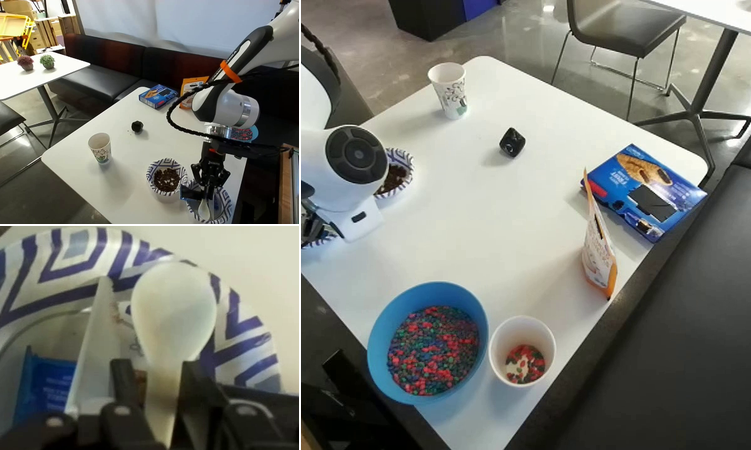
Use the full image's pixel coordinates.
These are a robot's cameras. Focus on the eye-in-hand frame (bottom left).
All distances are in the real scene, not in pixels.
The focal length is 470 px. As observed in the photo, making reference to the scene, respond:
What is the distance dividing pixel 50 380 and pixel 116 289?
0.06m

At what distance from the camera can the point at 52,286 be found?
192 mm

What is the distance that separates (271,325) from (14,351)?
15.1cm

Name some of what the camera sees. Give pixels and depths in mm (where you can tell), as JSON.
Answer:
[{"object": "white flat utensil", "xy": [97, 348]}, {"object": "whitish spoon", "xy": [173, 309], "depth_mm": 195}]

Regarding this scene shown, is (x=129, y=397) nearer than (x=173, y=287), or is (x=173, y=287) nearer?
(x=129, y=397)

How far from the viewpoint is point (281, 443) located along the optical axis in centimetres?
11.2

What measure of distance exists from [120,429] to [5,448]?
0.096 ft

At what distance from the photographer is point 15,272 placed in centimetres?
17.1

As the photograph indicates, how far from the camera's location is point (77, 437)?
119mm

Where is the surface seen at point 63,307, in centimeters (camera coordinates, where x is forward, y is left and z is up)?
(20.4, 3.8, 1.4)

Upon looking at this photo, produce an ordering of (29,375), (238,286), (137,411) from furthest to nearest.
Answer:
(238,286) > (29,375) > (137,411)

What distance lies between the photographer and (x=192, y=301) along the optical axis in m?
0.20

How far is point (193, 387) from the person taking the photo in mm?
157

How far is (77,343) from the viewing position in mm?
207

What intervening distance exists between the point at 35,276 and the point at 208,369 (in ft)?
0.30

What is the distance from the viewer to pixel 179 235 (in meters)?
0.27

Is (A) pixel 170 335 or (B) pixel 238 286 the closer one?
(A) pixel 170 335

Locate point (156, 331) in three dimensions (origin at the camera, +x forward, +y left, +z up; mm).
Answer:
(189, -2, 3)
